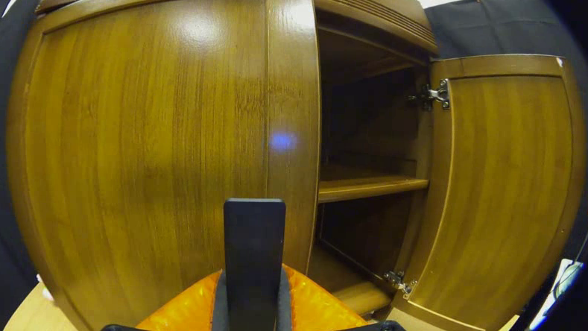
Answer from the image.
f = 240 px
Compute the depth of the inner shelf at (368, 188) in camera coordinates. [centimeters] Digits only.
28.9
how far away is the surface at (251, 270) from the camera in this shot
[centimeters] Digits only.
10.6
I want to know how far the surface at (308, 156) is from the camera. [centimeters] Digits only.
15.3
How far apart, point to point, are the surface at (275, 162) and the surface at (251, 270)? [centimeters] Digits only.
7.6
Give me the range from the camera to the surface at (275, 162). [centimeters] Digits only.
15.1
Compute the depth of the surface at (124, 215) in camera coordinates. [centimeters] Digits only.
13.2
